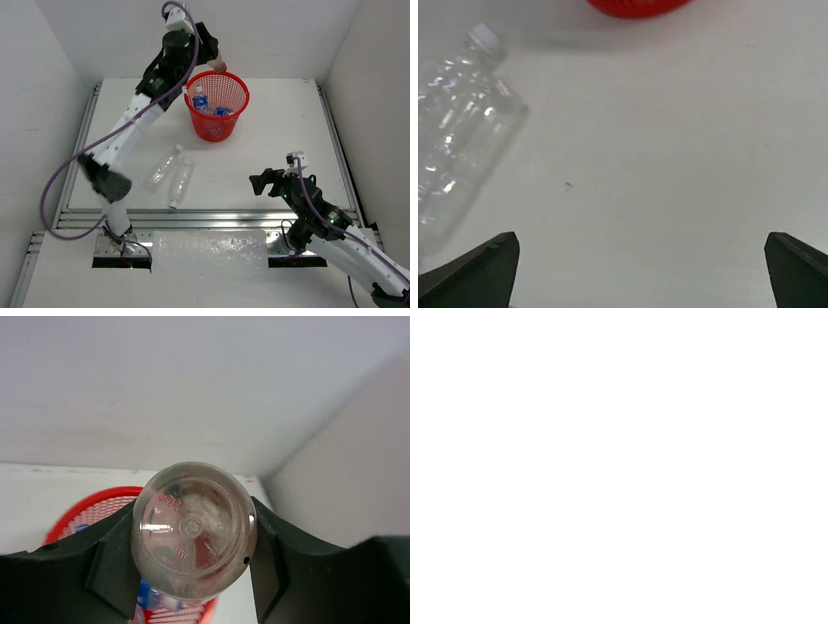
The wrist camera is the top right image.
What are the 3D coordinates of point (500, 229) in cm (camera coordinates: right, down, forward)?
(-11.6, 7.1, 39.0)

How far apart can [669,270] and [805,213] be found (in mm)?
110

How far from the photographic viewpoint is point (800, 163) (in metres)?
0.310

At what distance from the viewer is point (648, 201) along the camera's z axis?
13.56 inches

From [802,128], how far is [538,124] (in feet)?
0.818

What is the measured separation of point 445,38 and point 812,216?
1.559 feet

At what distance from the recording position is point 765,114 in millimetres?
338

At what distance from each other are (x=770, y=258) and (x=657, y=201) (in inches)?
7.97

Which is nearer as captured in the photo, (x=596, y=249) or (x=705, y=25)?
(x=596, y=249)

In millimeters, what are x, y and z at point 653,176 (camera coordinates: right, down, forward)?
(25, 20, 352)

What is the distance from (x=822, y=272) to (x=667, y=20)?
35.8cm

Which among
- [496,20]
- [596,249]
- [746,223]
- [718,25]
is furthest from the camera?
[496,20]

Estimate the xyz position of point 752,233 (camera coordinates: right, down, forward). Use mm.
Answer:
(96, 60, 302)

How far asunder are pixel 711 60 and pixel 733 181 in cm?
12.0

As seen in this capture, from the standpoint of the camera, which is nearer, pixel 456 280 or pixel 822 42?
pixel 456 280

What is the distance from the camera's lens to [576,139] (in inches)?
15.68

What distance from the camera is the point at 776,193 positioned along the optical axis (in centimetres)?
30.8

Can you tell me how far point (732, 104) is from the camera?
35.3 centimetres

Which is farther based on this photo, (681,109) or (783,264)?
(681,109)

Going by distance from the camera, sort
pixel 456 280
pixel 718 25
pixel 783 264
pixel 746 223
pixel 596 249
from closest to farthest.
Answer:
pixel 456 280 < pixel 783 264 < pixel 746 223 < pixel 596 249 < pixel 718 25

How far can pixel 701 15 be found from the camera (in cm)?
40.5

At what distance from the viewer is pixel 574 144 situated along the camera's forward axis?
0.397 m

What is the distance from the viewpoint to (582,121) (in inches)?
15.92
